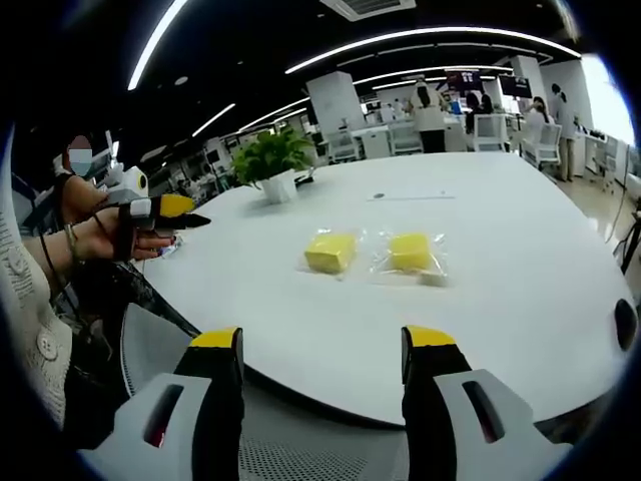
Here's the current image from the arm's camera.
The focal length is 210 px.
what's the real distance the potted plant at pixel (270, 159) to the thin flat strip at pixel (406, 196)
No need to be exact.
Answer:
52 centimeters
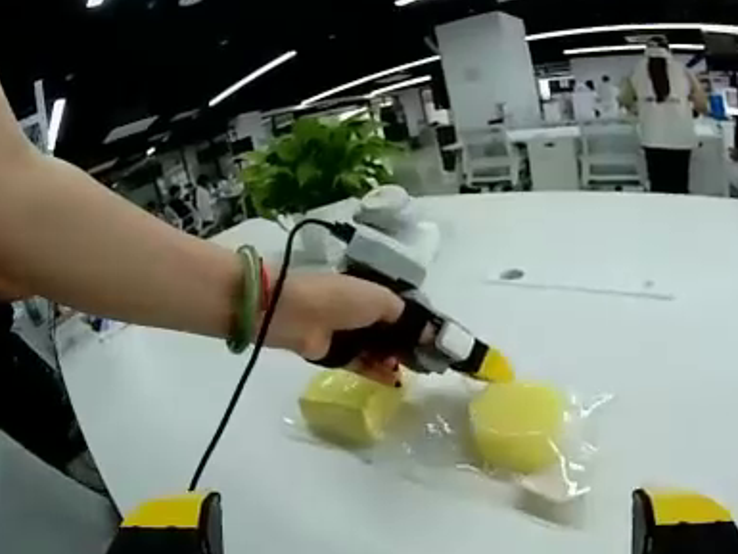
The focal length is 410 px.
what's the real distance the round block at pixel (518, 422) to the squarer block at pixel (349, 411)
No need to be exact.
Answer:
15 centimeters
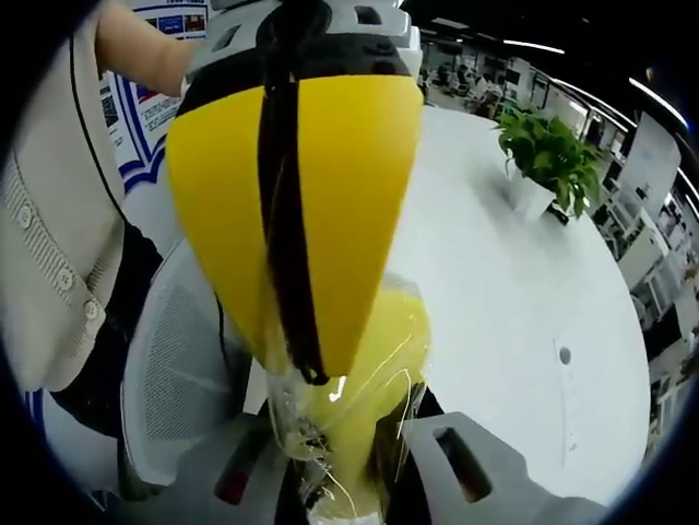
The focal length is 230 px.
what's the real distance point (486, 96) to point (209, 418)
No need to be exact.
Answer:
629 centimeters
